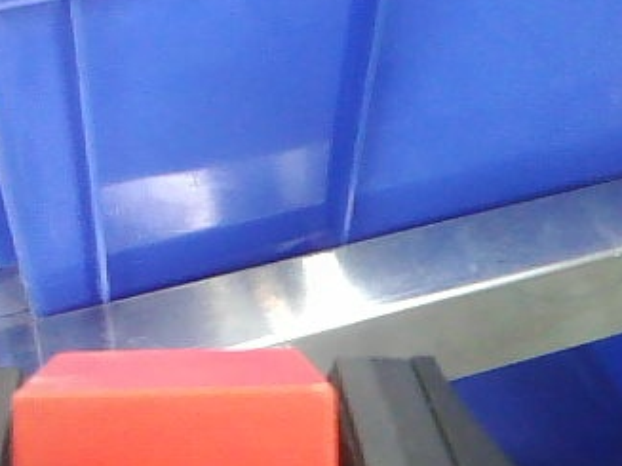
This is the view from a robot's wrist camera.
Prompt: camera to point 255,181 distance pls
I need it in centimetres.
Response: 34.2 centimetres.

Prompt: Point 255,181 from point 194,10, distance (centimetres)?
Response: 8.1 centimetres.

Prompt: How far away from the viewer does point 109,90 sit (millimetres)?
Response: 287 millimetres.

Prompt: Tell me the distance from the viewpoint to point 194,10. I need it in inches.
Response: 11.0 inches.

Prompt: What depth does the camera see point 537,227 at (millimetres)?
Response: 392 millimetres.

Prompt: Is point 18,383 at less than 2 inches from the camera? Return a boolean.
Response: False

